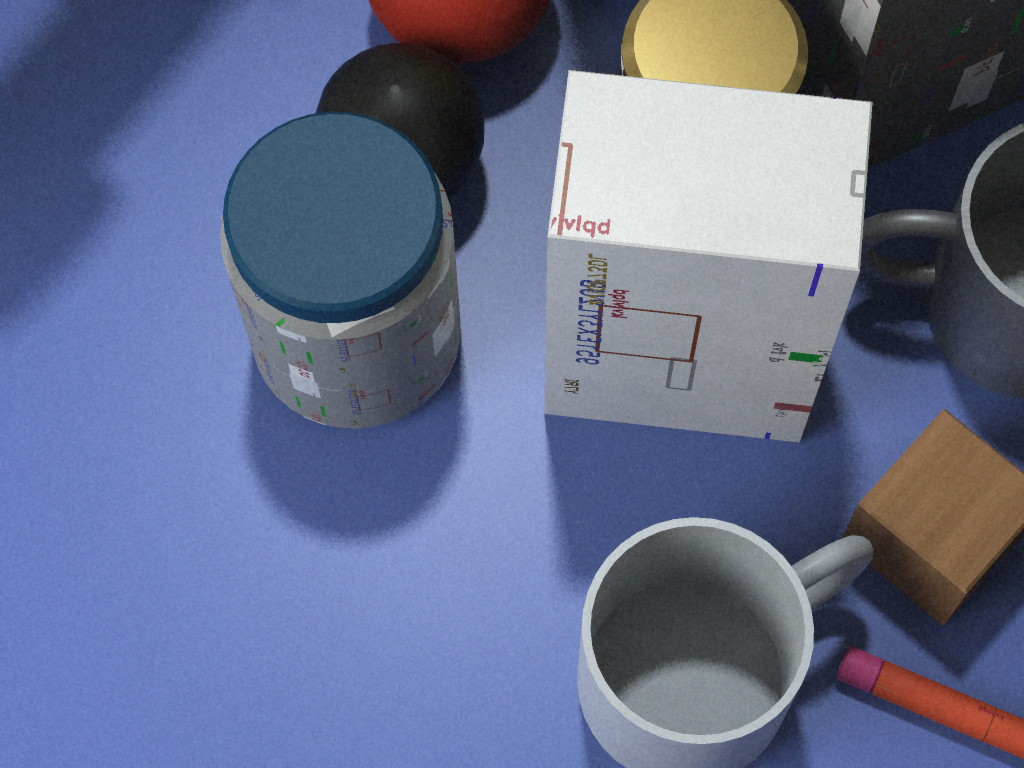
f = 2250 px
Depth-wise, which is further back, the spot at (837, 269) or the mug at pixel (959, 273)? Answer: mug at pixel (959, 273)
Is the box at pixel (700, 252) in excess of 29 cm from the lens? Answer: Yes
Tell me the distance from the viewpoint to the cube at pixel (942, 516). Answer in cm. Number only. Answer: 81.0
